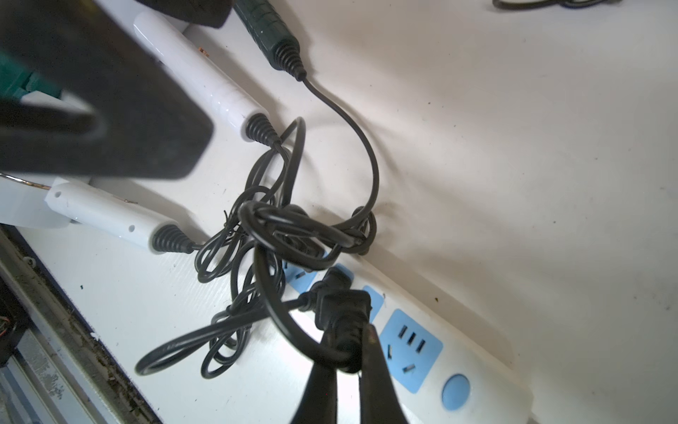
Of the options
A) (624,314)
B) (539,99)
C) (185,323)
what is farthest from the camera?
(185,323)

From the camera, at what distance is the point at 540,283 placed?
161 mm

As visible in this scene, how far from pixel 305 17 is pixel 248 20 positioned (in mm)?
56

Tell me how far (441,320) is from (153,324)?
25.0 cm

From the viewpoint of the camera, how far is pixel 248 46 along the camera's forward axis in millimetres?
249

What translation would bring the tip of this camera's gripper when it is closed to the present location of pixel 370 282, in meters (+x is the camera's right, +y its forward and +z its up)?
(0.018, 0.062, 0.005)

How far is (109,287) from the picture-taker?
23.7 centimetres

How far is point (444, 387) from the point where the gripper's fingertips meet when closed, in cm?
8.7

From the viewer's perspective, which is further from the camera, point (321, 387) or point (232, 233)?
point (232, 233)

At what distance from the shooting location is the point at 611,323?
0.489 feet

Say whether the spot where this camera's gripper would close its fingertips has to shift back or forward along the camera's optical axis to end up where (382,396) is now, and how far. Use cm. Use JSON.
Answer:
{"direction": "back", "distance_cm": 3.2}

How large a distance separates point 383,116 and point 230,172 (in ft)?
0.494

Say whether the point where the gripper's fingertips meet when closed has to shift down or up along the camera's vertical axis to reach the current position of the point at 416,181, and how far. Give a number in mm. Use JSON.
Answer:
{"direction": "up", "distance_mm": 71}

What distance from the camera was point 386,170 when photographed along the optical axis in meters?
0.195

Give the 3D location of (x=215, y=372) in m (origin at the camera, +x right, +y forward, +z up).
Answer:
(-0.103, 0.192, -0.124)

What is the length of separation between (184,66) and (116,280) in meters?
0.207

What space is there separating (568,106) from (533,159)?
0.046 meters

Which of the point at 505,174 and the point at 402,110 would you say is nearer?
the point at 505,174

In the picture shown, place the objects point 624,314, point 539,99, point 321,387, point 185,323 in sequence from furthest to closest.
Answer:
point 185,323 → point 539,99 → point 624,314 → point 321,387

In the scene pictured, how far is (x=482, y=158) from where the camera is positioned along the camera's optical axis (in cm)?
18.1

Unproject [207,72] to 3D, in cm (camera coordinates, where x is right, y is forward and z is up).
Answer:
(-12.3, 21.4, 11.5)

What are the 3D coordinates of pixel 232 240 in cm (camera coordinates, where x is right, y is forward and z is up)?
(-9.6, 20.7, -2.6)

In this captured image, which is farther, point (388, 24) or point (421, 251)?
point (388, 24)

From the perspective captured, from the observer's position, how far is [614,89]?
171 mm

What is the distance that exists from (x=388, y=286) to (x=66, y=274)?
1.116 feet

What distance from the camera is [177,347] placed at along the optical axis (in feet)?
0.352

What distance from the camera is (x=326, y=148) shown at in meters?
0.209
